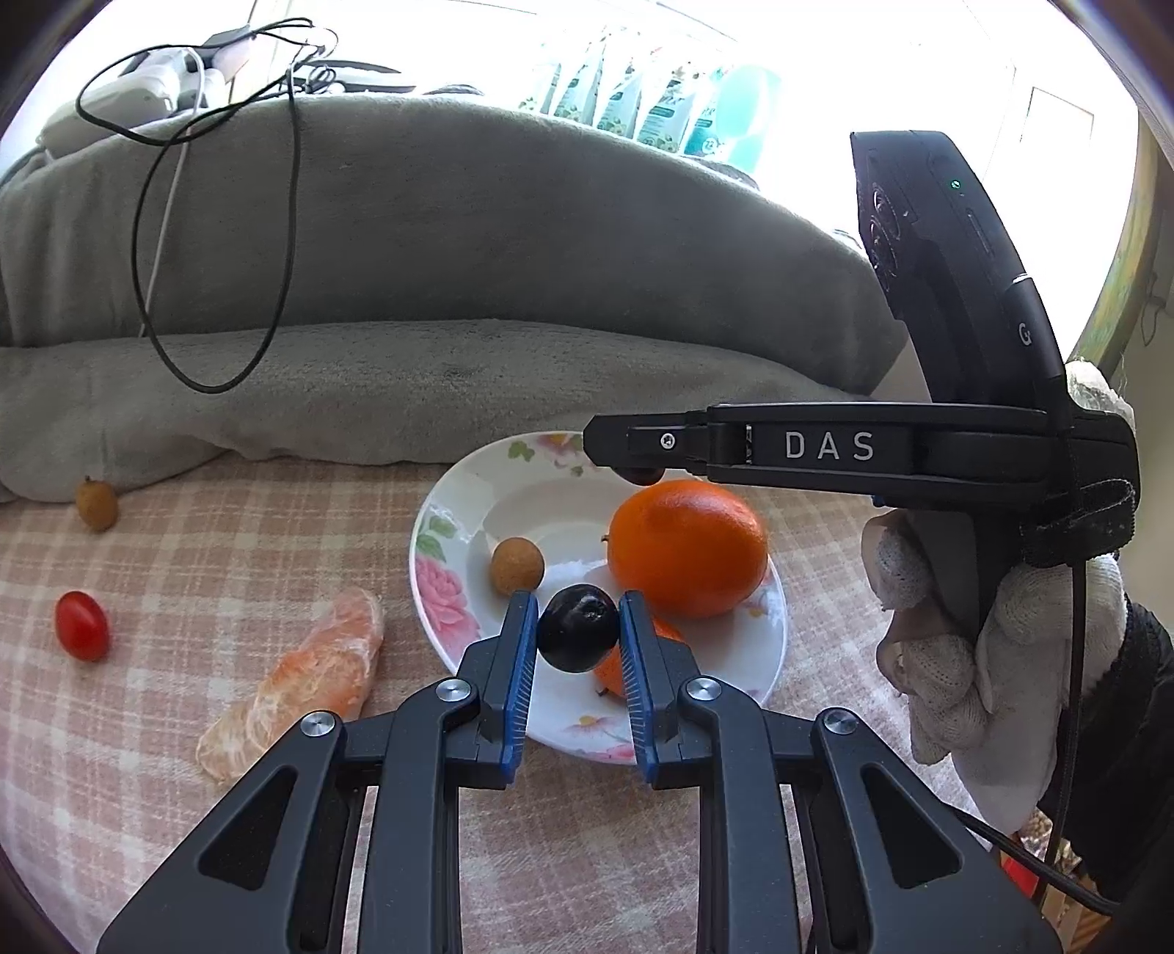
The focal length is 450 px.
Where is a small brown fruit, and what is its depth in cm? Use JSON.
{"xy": [516, 564], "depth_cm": 19.3}
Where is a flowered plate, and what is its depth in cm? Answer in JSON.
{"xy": [442, 580], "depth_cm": 17.2}
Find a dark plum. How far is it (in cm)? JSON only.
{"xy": [577, 637], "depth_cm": 10.4}
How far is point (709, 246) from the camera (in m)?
0.253
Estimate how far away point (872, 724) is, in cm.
19.4
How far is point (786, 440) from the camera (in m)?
0.090
